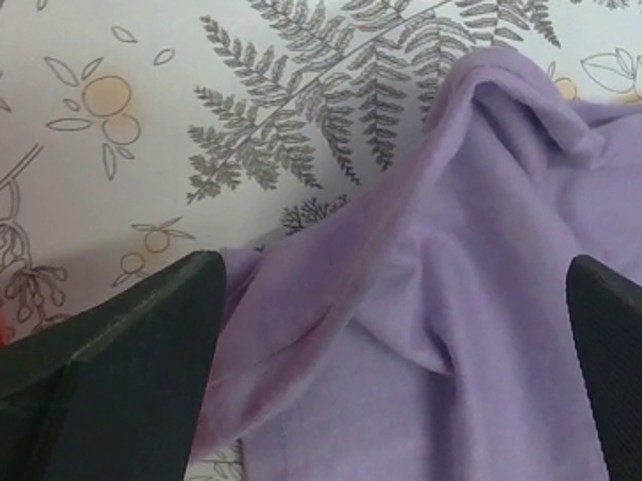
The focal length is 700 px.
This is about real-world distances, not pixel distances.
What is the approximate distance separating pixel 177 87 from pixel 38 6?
0.042 metres

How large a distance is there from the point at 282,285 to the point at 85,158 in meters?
0.065

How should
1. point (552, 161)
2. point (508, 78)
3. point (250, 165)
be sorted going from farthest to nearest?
1. point (552, 161)
2. point (250, 165)
3. point (508, 78)

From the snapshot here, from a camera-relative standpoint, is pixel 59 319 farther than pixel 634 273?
No

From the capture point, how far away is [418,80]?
0.741 ft

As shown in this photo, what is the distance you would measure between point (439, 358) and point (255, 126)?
9.7 cm

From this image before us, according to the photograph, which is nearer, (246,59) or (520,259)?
(246,59)

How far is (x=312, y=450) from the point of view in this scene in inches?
8.96

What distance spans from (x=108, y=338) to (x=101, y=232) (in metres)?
0.110

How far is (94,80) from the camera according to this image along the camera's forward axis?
0.198 meters

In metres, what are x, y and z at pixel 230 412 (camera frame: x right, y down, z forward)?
(-0.024, 0.047, 0.197)

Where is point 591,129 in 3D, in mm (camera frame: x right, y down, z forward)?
(93, -38, 229)

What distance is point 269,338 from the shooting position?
0.203 metres

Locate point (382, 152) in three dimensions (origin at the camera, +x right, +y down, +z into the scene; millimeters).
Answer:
(20, -29, 225)

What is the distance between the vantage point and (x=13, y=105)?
0.193 m

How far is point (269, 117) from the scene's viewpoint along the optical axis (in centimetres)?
21.3

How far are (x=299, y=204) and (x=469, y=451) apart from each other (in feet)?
0.349

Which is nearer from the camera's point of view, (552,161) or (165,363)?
(165,363)

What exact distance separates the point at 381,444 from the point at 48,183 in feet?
0.431

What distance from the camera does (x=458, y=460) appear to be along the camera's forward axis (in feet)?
0.798

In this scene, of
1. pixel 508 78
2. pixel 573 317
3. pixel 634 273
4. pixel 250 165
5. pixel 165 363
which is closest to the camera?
pixel 165 363

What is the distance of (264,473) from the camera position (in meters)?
0.223

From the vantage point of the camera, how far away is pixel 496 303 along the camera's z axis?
24.2cm
